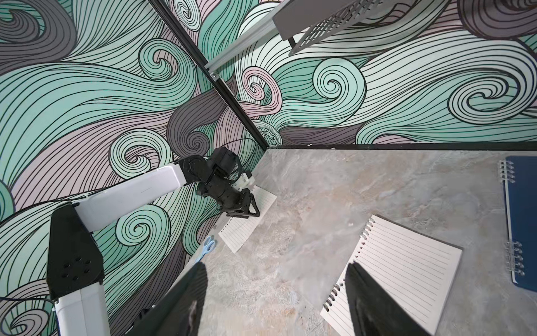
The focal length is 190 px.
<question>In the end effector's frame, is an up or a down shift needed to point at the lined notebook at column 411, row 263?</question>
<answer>down</answer>
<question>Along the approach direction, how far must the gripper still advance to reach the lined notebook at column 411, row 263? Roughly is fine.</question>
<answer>approximately 6 inches</answer>
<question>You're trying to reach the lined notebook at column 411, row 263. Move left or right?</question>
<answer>right</answer>
